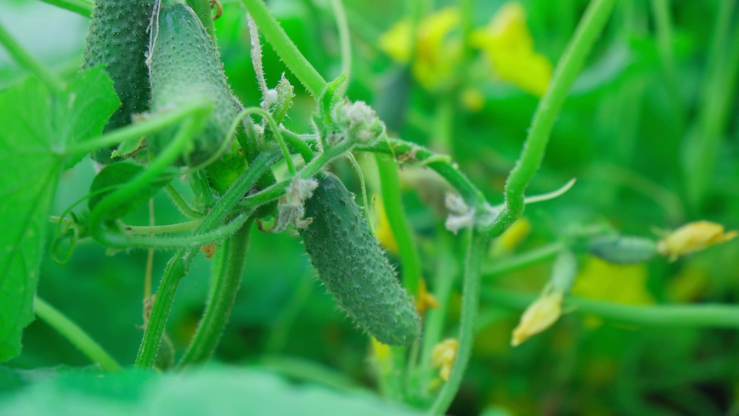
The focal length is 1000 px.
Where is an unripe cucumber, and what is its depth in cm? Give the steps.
Position in the image: (357, 266)
Endpoints: (314, 190), (401, 344)
Size in pixels = √((401 − 314)² + (344 − 190)²) = 177 px
Physical size ≈ 7.2 cm
Depth = focal length × physical size / size in pixels = 1000 × 7.2 / 177 = 40.7 cm
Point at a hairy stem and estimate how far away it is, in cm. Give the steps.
Position in the image: (187, 255)
Endpoints: (136, 365), (264, 152)
Size in pixels = √((264 − 136)² + (365 − 152)²) = 249 px
Physical size ≈ 9.8 cm
Depth = focal length × physical size / size in pixels = 1000 × 9.8 / 249 = 39.4 cm
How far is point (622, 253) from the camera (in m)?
0.54
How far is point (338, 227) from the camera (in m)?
0.40
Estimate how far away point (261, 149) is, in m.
0.39
